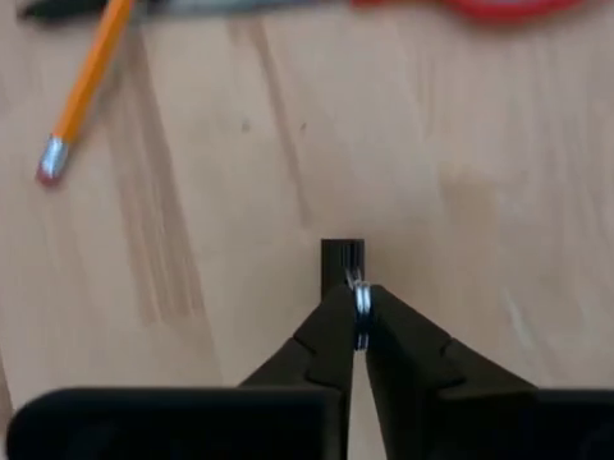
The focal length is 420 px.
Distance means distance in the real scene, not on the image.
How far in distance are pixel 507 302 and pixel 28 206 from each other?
0.621 feet

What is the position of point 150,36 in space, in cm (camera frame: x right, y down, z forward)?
(-6.1, -7.5, 16.1)

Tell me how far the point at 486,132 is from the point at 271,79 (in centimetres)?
7.9

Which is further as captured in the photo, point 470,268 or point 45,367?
point 45,367

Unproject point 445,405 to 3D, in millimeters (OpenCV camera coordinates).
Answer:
(18, 22, 52)

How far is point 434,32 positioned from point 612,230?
0.292 ft

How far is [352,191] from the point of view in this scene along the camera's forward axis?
148 mm

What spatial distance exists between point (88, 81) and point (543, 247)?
0.174 m

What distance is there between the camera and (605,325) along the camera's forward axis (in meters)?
0.133

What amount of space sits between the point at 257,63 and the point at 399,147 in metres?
0.061

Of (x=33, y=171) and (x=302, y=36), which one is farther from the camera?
(x=33, y=171)

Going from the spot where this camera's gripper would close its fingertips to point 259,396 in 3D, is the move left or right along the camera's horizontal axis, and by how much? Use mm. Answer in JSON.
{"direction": "left", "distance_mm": 16}

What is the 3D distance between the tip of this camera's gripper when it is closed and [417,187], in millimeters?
55

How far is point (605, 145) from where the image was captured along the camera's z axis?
133mm

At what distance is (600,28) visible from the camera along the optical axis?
132mm

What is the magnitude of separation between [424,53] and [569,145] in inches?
2.28

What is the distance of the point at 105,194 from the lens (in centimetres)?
16.5

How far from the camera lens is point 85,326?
168mm

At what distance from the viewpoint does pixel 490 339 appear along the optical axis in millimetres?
140

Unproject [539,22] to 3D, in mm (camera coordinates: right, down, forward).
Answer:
(77, -69, 135)

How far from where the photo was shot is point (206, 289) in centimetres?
15.9

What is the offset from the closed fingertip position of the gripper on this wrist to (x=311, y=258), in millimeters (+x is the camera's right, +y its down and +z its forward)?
(-11, -8, 42)

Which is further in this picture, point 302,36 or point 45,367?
point 45,367

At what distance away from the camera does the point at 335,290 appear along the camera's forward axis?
101 millimetres

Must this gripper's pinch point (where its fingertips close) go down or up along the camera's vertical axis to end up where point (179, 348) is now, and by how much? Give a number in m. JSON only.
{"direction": "down", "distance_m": 0.027}
